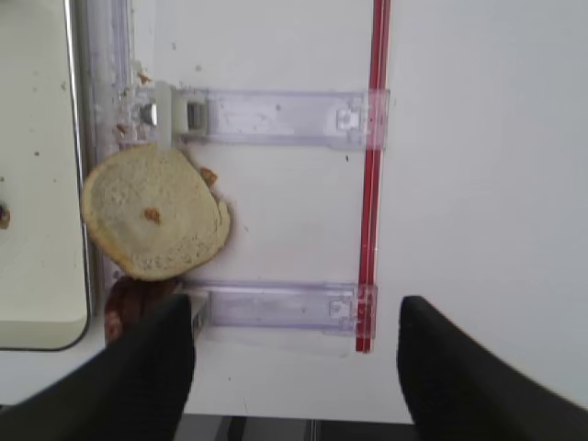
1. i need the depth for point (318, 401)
about 33.1 cm
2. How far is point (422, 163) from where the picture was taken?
about 29.6 cm
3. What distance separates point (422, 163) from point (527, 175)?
about 6.9 cm
